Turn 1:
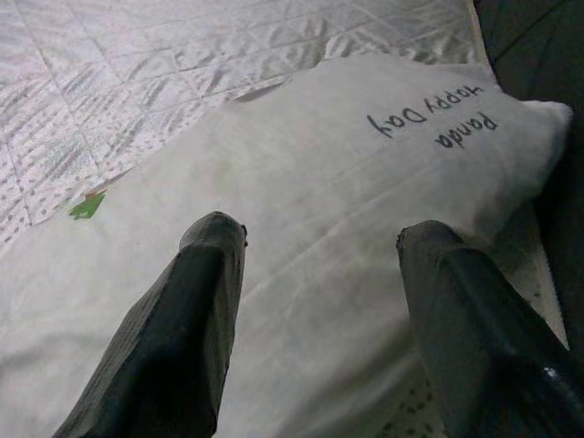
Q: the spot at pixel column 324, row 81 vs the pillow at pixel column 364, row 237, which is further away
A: The spot at pixel column 324, row 81
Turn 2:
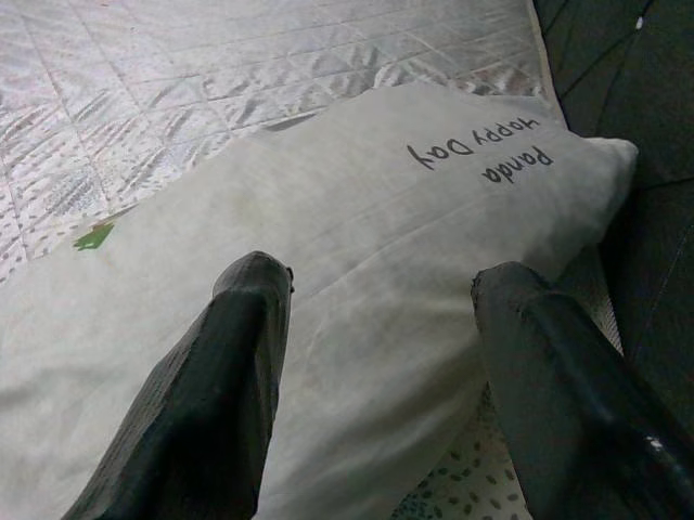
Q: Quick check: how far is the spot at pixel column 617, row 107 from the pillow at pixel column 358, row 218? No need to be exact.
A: 0.42 m
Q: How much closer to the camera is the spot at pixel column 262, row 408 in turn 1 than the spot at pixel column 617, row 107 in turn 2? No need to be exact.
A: 0.33 m
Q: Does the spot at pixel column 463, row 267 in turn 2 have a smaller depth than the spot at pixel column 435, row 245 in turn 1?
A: Nope
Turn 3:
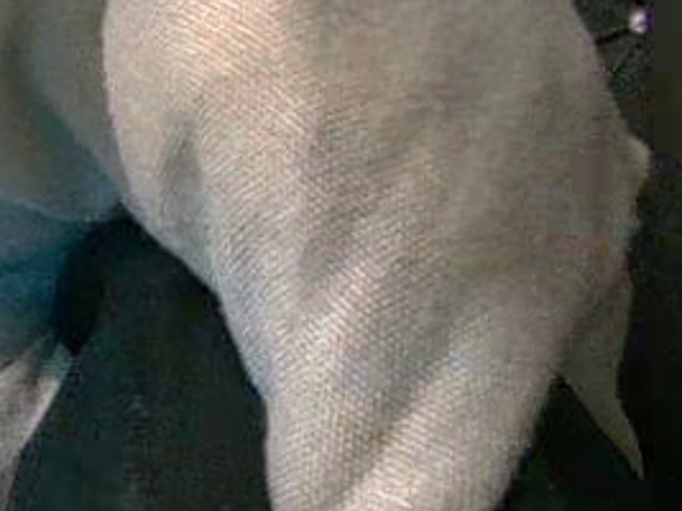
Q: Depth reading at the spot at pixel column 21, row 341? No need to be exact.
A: 0.09 m
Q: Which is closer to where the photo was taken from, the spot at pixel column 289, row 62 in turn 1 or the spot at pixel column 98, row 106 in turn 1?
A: The spot at pixel column 98, row 106 in turn 1
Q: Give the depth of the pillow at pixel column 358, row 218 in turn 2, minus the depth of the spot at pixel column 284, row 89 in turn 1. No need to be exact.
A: -0.08 m
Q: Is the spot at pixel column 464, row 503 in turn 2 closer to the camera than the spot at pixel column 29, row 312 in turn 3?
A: Nope
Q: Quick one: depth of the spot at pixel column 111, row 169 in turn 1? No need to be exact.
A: 0.52 m
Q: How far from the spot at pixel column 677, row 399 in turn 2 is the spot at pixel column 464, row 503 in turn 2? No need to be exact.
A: 0.19 m
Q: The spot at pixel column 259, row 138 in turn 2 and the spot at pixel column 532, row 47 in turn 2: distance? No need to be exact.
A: 0.74 m
